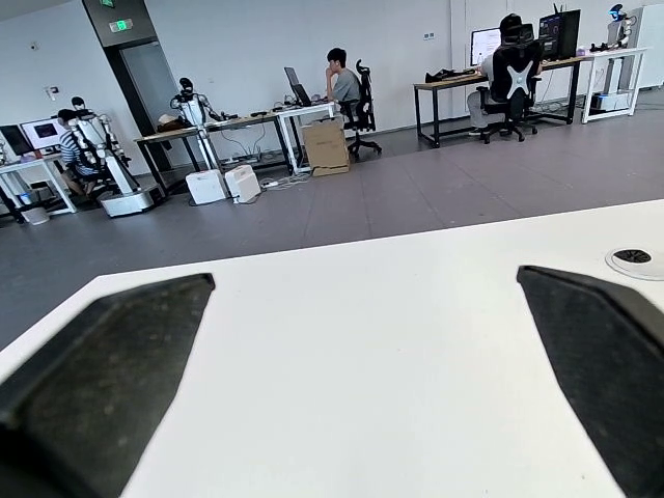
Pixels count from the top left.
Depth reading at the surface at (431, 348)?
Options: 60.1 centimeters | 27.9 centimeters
27.9 centimeters

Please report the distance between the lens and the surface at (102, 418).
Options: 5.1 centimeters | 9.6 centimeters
5.1 centimeters

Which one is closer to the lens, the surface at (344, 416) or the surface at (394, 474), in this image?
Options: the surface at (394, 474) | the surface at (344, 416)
the surface at (394, 474)

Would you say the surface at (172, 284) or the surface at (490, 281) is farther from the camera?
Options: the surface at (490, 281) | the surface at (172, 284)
the surface at (490, 281)

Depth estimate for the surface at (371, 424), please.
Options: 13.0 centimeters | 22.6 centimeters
22.6 centimeters

